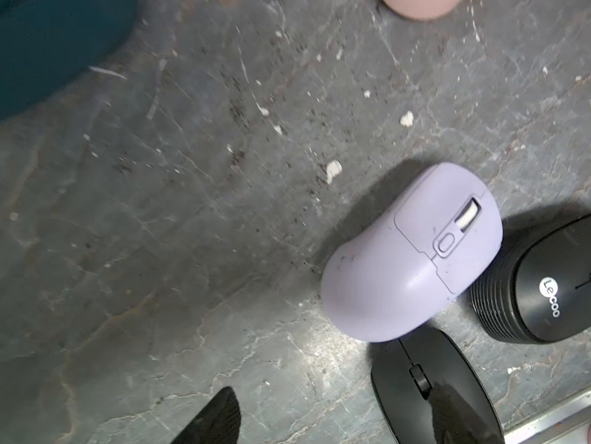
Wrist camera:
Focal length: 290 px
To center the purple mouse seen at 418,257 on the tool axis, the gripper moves 4.0cm to the right and 2.0cm up.
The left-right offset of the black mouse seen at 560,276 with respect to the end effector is 11.6cm to the right.
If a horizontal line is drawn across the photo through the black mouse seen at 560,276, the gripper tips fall below it.
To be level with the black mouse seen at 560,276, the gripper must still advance 6.4cm.
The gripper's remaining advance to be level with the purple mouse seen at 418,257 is 6.0cm.
